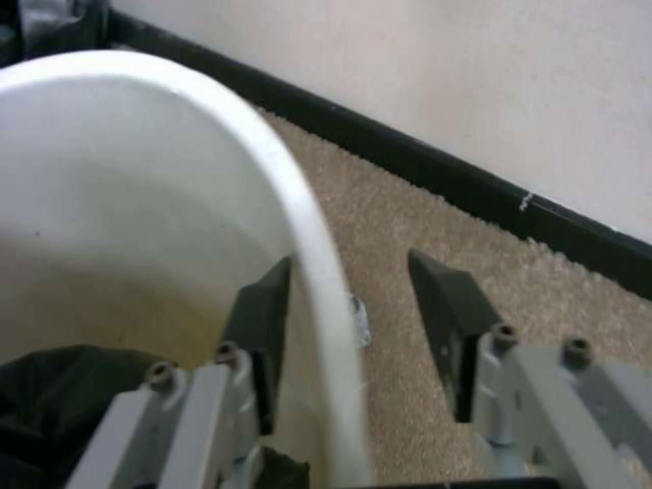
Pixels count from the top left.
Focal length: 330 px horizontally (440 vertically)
the spot at pixel 464,128/the spot at pixel 322,112 farther from lens: spot at pixel 322,112
the spot at pixel 424,229 distance to camera (cm): 39.9
est. distance the spot at pixel 596,286 to the spot at pixel 94,176 (cm): 46.2
measured depth of the spot at pixel 238,68 (cm): 47.0
distance camera to the spot at pixel 251,22 (cm): 41.1
